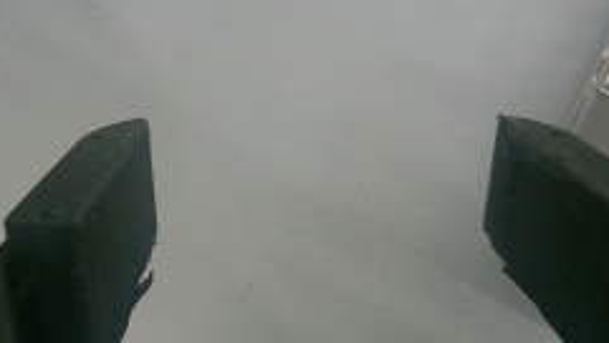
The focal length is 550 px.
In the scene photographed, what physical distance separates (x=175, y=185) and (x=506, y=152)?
0.127m

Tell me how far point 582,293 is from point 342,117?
142 millimetres

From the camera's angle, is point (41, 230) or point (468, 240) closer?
point (41, 230)

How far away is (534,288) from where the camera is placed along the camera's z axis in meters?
0.091

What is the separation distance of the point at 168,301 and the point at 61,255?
105mm

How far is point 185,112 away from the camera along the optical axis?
215mm

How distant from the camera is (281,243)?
182 mm

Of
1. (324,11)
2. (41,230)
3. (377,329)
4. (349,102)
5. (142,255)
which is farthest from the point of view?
(324,11)

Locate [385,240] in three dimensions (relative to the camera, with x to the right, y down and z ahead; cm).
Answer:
(2.6, 2.3, 18.3)

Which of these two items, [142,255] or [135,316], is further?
[135,316]

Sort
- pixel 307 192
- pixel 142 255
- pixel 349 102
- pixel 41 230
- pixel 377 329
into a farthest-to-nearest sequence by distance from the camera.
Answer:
pixel 349 102, pixel 307 192, pixel 377 329, pixel 142 255, pixel 41 230

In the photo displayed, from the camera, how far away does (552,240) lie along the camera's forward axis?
86 millimetres

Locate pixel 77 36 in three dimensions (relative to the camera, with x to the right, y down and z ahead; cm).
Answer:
(-10.2, -6.1, 24.0)

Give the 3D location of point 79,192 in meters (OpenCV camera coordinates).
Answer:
(-0.031, 0.003, 0.075)

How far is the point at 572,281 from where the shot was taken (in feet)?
0.267

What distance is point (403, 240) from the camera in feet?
0.600

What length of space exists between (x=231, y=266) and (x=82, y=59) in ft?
0.396

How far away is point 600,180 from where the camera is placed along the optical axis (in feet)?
0.258

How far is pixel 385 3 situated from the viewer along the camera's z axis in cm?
25.5

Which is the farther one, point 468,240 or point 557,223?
point 468,240

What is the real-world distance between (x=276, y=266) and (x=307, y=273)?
0.033ft

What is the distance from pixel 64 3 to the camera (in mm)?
254

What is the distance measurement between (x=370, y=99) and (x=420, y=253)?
6.9 cm
